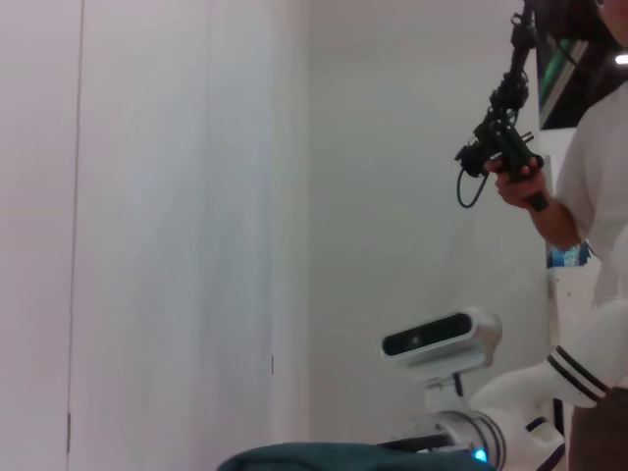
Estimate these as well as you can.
In this photo, of the surface at 120,48 and the surface at 494,302, the one closer to the camera is the surface at 120,48.
Ranking the surface at 67,439 and the surface at 368,37 by depth, the farther comes out as the surface at 368,37.
Taking depth into account, the surface at 120,48 and the surface at 340,295 are 3.8 feet apart.
The surface at 340,295 sits deeper in the scene than the surface at 187,57, by 2.7 feet.
The estimated depth of the surface at 364,147 from the camera is 6.1 feet.
